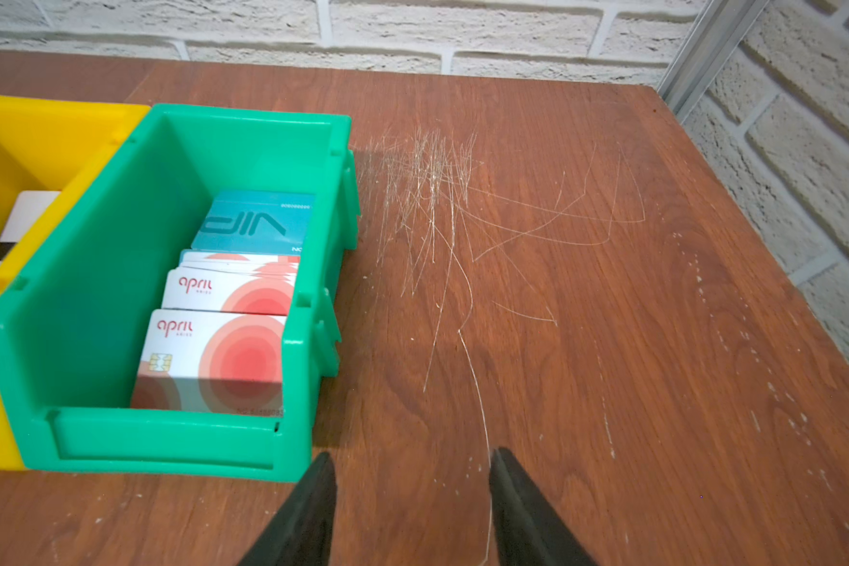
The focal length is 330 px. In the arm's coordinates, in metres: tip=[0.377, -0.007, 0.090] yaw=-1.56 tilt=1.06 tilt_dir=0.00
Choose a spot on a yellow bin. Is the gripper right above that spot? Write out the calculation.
Yellow bin: pixel (37, 143)
Spot straight below the gripper: (418, 493)
Offset right in the picture ≈ -0.249 m
Offset up in the picture ≈ 0.175 m
Picture right, in the arm's axes = (cos(yaw), sin(yaw)) = (cos(-1.56), sin(-1.56)) = (0.011, -1.000)
Picture up, in the arm's axes = (-sin(yaw), cos(yaw)) = (1.000, 0.011)
Move = offset right · picture right + offset up · picture up = -0.249 · (0.011, -1.000) + 0.175 · (1.000, 0.011) = (0.172, 0.251) m
Target = tip + move = (0.377, -0.007) + (0.172, 0.251) = (0.549, 0.244) m
Distance to move = √(0.172² + 0.251²) = 0.304 m
Lined up (within 0.02 m)? 0.304 ≥ 0.02, so no
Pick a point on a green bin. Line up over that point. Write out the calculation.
Green bin: pixel (63, 327)
Spot straight below the gripper: (418, 493)
Offset right in the picture ≈ -0.149 m
Offset up in the picture ≈ 0.050 m
Picture right, in the arm's axes = (cos(yaw), sin(yaw)) = (cos(-1.56), sin(-1.56)) = (0.011, -1.000)
Picture up, in the arm's axes = (-sin(yaw), cos(yaw)) = (1.000, 0.011)
Move = offset right · picture right + offset up · picture up = -0.149 · (0.011, -1.000) + 0.050 · (1.000, 0.011) = (0.048, 0.150) m
Target = tip + move = (0.377, -0.007) + (0.048, 0.150) = (0.425, 0.143) m
Distance to move = √(0.048² + 0.150²) = 0.157 m
Lined up before the move (within 0.02 m)? 0.157 ≥ 0.02, so no
